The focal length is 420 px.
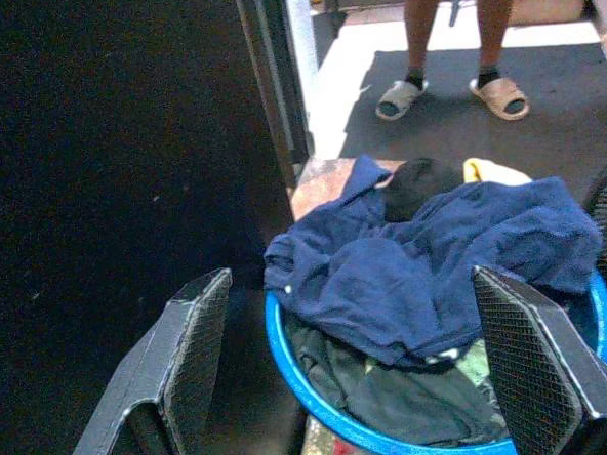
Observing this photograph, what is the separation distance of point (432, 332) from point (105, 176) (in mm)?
271

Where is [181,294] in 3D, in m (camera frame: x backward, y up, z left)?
(-0.093, -0.015, 0.027)

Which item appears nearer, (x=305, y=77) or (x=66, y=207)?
(x=66, y=207)

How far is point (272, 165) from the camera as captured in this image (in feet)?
1.70

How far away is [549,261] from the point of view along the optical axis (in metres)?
0.38

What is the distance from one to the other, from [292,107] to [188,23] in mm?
936

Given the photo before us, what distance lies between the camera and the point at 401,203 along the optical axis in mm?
469

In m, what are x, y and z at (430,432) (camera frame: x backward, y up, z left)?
(-0.341, -0.168, -0.103)

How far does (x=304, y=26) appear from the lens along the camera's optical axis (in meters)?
1.23

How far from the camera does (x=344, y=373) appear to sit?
0.38 meters

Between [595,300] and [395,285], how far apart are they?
17.3 cm

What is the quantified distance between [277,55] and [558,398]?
1.18 m

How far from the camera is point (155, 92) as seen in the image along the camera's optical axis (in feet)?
0.88

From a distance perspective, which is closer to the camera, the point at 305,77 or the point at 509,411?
the point at 509,411

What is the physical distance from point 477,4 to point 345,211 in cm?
118.8

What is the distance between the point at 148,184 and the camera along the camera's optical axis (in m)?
0.27

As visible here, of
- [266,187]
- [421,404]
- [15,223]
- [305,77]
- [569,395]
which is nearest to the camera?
[569,395]

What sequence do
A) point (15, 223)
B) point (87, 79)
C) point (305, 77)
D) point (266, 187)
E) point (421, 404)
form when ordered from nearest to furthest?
point (15, 223) < point (87, 79) < point (421, 404) < point (266, 187) < point (305, 77)

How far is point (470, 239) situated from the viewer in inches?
15.40

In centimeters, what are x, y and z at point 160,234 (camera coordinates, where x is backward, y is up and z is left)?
(-28.5, -0.5, 9.8)

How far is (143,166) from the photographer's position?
26.2 cm

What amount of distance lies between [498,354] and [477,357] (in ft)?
1.13
